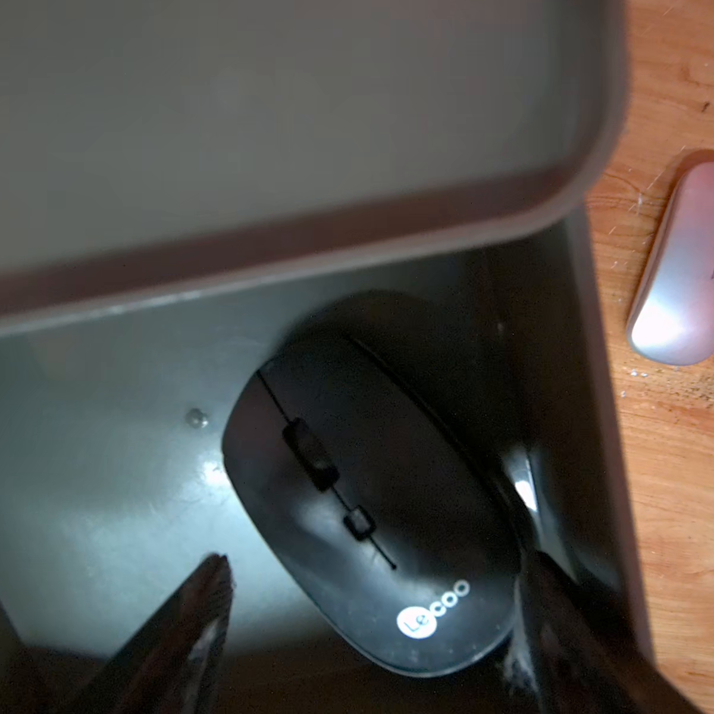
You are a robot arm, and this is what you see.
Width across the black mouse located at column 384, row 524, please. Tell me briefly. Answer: Approximately 5.2 centimetres.
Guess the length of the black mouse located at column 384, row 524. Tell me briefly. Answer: Looks like 8.7 centimetres.
